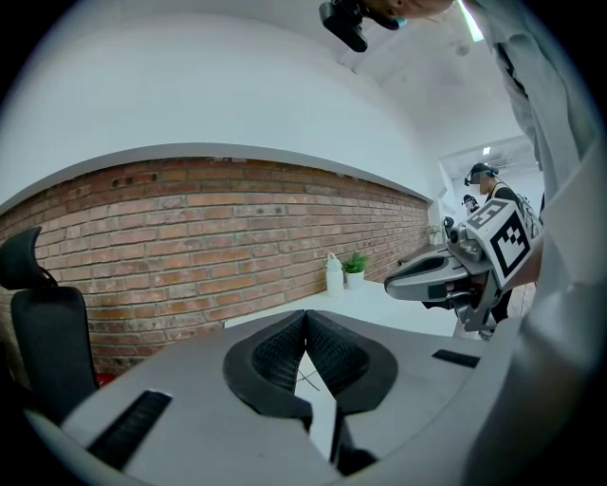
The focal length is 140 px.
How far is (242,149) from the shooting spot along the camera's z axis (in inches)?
19.16

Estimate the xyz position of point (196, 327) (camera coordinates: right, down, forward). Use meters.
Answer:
(-0.442, 0.354, 0.458)

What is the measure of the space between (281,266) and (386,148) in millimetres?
1278

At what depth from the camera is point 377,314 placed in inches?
18.88

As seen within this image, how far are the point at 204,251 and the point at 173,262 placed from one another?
0.135 metres

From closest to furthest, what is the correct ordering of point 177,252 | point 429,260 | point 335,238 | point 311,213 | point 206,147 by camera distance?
point 429,260 < point 206,147 < point 177,252 < point 311,213 < point 335,238

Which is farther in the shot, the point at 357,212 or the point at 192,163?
the point at 357,212

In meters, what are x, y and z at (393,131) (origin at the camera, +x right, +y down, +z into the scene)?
(0.957, -1.180, 1.158)

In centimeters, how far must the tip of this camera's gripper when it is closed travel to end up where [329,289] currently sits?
62.9

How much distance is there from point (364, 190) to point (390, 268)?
2.389 feet

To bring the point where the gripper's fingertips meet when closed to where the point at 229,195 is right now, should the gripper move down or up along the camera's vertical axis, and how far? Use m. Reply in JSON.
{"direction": "up", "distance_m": 0.254}

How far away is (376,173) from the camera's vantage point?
0.876m

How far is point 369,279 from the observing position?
100.5 cm

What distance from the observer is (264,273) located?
24.41 inches

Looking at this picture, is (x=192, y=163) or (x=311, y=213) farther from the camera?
(x=311, y=213)

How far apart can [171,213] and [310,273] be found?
696 mm

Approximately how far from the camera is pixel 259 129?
0.485m

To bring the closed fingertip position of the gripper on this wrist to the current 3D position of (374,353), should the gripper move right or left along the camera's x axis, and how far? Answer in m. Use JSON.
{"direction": "right", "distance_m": 0.021}

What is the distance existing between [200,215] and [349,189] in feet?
2.922

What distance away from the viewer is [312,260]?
0.754 meters

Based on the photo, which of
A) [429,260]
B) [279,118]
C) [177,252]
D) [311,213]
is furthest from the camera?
[311,213]

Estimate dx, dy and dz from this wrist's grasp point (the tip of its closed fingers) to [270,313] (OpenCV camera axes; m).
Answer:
(-0.152, 0.265, 0.472)

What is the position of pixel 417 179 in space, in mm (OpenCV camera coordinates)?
(1389, -752, 1392)

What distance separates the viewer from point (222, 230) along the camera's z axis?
54.2cm

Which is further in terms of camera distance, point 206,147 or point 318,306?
point 318,306

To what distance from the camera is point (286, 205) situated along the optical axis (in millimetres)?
695

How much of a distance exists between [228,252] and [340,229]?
0.636m
